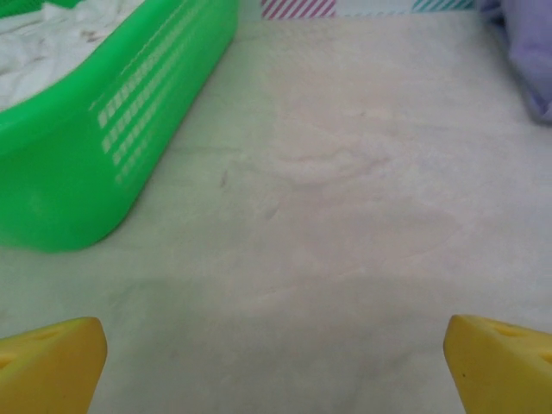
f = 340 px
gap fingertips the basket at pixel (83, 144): 111 millimeters.
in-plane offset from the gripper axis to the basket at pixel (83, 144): 79 millimeters to the left and 35 millimeters up.
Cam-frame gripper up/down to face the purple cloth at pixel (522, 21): Up.
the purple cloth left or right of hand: Right.
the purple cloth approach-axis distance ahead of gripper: 226 millimeters.
